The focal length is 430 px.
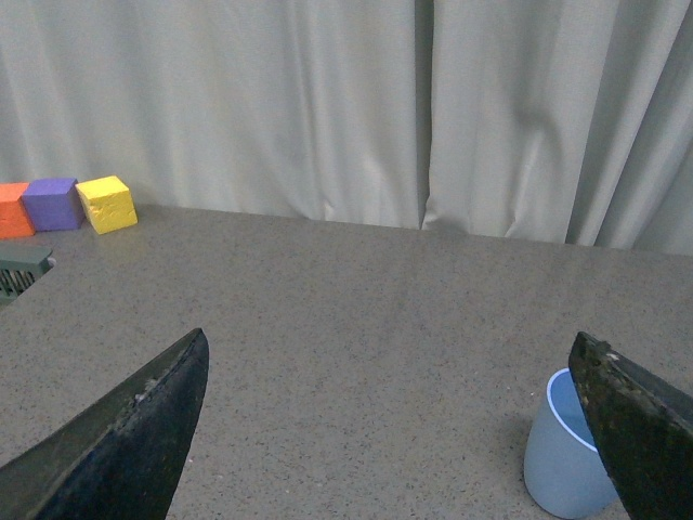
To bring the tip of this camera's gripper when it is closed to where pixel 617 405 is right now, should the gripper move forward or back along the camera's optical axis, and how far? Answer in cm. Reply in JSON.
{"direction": "back", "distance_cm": 2.0}

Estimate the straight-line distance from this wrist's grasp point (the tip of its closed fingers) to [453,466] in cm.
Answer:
30.8

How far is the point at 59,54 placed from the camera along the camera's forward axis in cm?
59.9

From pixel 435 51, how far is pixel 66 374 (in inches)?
22.11

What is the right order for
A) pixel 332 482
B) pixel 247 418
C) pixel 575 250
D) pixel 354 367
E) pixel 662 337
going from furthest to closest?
1. pixel 575 250
2. pixel 662 337
3. pixel 354 367
4. pixel 247 418
5. pixel 332 482

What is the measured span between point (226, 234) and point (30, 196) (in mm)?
282

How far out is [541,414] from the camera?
312mm

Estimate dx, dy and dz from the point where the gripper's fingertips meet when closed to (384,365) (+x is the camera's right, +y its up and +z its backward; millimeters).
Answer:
(30, -85, -351)

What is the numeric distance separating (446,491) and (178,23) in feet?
2.07

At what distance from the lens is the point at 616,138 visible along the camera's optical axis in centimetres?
60.2

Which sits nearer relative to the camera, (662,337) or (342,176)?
(662,337)

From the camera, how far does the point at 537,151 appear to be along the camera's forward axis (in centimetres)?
62.0

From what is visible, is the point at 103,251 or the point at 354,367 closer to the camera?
the point at 354,367

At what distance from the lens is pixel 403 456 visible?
36.5cm

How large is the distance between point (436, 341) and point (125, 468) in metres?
0.45

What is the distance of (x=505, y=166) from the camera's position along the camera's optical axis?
0.65 meters

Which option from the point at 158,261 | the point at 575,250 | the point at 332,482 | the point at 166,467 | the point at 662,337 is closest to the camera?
the point at 166,467

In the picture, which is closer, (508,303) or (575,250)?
(508,303)

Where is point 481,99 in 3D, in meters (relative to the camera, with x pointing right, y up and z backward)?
(0.186, 0.230, -0.593)

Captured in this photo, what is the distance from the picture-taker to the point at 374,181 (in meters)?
0.67

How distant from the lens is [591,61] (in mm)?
539

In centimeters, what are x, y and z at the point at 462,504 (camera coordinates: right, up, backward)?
(9.1, -18.5, -33.4)

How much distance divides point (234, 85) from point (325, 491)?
1.747 ft

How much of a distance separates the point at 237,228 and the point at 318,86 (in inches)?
9.92

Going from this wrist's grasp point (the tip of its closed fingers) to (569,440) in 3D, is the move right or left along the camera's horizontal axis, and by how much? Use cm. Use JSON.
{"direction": "right", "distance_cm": 13.7}

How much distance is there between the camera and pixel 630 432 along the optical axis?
79mm

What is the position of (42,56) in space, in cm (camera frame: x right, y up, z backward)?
(-42.5, 29.3, -60.0)
